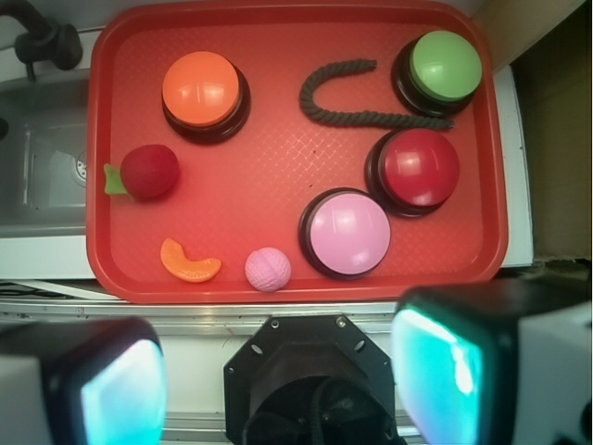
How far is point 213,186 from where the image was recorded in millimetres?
297

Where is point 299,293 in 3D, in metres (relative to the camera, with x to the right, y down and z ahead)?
(0.017, 0.061, 0.282)

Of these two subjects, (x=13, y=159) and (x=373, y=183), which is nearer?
(x=373, y=183)

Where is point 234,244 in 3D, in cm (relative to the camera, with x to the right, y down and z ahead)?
(-4.5, 1.7, 29.4)

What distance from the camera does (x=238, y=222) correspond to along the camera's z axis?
0.295 m

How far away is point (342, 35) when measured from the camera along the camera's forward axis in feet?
1.003

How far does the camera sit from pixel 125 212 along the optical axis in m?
0.297

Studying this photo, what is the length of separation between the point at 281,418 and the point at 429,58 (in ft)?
1.074

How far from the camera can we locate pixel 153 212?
29.7 centimetres

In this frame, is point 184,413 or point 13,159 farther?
point 13,159

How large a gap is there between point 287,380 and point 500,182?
27.3 centimetres

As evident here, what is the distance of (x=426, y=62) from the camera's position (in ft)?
0.901

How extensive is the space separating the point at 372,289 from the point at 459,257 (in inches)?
3.80

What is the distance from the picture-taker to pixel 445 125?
29.6 centimetres

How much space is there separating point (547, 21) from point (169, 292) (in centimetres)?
40.7

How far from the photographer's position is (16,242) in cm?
30.4

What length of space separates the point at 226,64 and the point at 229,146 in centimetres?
7.4

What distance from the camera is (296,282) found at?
0.944 feet

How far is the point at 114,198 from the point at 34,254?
109 mm

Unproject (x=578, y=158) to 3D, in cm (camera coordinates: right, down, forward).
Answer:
(27.4, -6.3, 25.2)
